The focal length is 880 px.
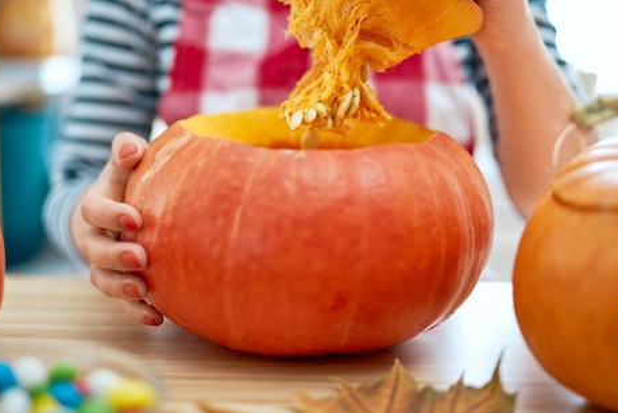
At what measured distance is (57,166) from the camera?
3.81ft

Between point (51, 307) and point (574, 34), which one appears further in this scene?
point (574, 34)

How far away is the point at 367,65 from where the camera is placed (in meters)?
0.61

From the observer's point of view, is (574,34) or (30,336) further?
(574,34)

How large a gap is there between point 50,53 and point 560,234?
6.33ft

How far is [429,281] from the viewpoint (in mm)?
554

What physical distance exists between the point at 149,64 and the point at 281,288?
72 cm

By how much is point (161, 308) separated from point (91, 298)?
140 mm

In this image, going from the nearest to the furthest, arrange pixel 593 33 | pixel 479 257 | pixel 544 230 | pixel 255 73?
pixel 544 230
pixel 479 257
pixel 255 73
pixel 593 33

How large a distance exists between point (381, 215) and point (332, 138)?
163 millimetres

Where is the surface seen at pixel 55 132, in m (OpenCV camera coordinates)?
(-0.71, -0.21, 2.44)

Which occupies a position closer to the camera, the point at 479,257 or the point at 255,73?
the point at 479,257

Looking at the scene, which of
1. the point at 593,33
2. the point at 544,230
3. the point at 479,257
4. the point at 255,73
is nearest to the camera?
the point at 544,230

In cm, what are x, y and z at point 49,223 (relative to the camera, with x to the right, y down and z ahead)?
(-32, 2, 107)

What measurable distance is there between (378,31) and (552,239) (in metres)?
0.19

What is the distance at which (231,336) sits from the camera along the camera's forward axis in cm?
57

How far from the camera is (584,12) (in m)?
1.93

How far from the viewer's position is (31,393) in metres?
0.41

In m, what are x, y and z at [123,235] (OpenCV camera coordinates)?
(-0.13, 0.02, 0.60)

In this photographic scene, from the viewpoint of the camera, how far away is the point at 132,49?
1.16 metres

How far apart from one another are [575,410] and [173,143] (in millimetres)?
303

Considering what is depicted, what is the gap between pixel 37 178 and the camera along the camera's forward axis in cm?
221

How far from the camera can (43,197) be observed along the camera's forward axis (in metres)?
2.28
